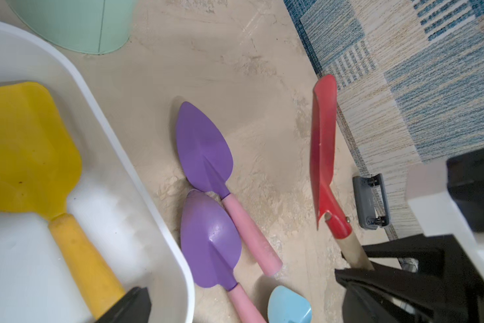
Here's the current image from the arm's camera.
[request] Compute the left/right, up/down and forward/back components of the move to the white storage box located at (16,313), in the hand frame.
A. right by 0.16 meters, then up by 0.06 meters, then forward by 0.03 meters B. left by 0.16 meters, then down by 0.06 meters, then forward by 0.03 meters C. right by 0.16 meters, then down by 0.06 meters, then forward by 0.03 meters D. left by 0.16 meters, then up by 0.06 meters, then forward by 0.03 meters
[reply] B. left by 0.16 meters, then down by 0.06 meters, then forward by 0.03 meters
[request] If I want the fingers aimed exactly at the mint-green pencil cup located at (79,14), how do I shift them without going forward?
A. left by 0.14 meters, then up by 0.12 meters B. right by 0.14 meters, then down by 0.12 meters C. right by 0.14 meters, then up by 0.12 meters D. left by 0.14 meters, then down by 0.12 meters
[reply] A. left by 0.14 meters, then up by 0.12 meters
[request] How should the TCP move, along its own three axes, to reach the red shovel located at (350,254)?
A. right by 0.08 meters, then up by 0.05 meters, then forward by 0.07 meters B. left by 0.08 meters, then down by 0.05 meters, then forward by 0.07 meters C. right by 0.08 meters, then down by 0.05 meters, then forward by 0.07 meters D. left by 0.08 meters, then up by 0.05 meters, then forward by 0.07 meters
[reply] C. right by 0.08 meters, then down by 0.05 meters, then forward by 0.07 meters
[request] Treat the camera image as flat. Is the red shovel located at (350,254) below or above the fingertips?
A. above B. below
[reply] A. above
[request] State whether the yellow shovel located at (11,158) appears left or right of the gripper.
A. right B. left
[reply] B. left
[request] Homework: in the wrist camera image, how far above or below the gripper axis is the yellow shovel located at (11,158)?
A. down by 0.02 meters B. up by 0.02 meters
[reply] B. up by 0.02 meters
